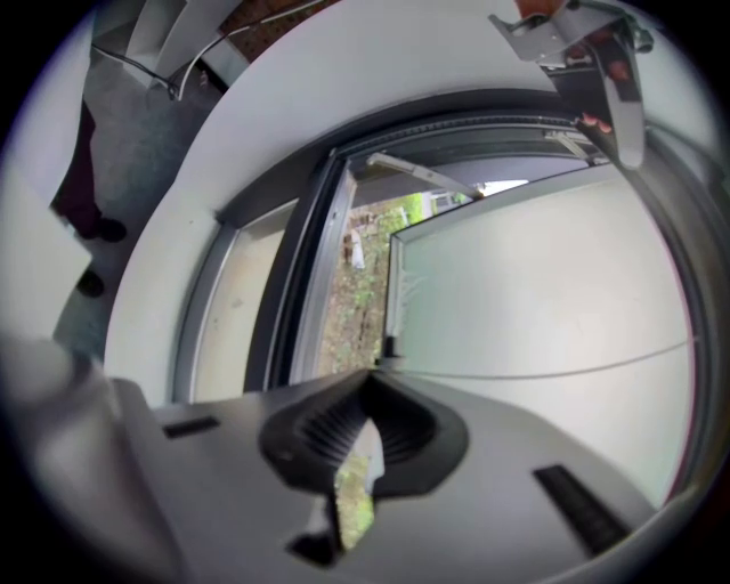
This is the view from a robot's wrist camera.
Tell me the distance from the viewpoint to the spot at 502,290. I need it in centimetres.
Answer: 32.2 centimetres
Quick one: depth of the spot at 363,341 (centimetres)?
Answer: 158.0 centimetres
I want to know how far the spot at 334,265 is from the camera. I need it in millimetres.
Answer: 346 millimetres
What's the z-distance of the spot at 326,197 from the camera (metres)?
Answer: 0.285 metres
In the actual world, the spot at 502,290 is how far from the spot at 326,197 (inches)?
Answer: 16.0 inches
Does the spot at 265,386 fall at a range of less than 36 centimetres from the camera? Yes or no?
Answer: yes
